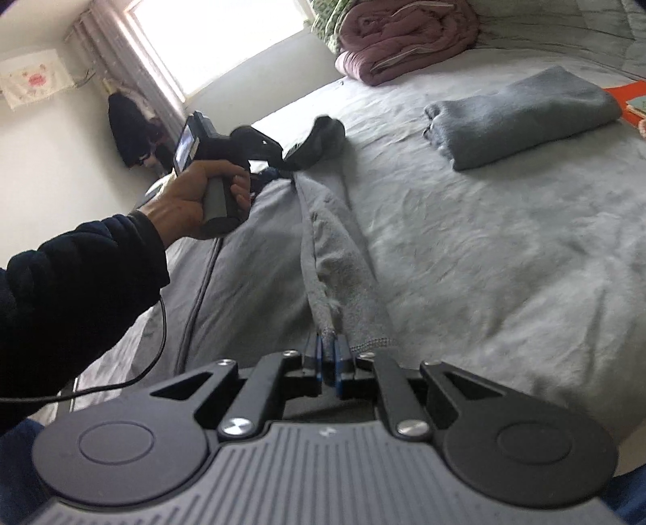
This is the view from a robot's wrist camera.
> How far is the dark sleeve at 77,275 away from the folded grey garment at 521,117, in centimetres? Just the number.
45.2
> If I'm looking through this camera, how far away is the spot at 248,405, in centimetres? Just the number.
6.3
> Tell me the distance from the camera to the folded grey garment at 521,117. Report lengths in centimetres. Just the number.
24.0
